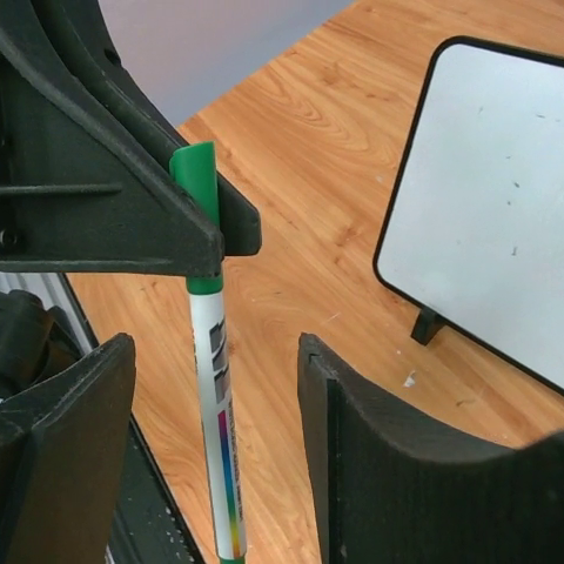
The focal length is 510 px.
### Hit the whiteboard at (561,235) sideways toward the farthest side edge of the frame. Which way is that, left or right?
Left.

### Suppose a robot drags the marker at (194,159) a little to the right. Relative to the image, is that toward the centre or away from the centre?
Toward the centre.

